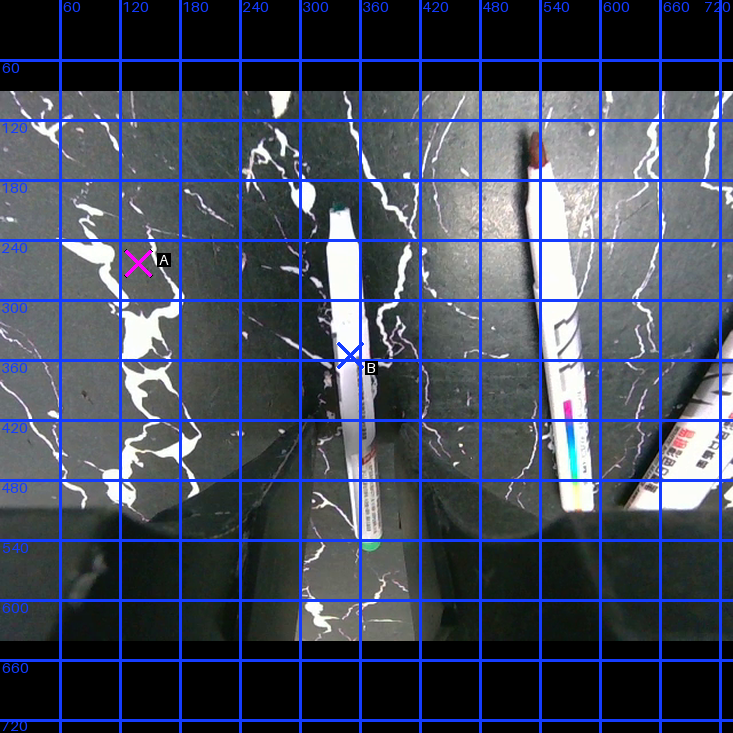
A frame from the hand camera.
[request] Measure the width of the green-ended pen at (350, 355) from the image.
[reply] 10 millimetres
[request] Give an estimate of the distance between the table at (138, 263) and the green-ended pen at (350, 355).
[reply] 60 millimetres
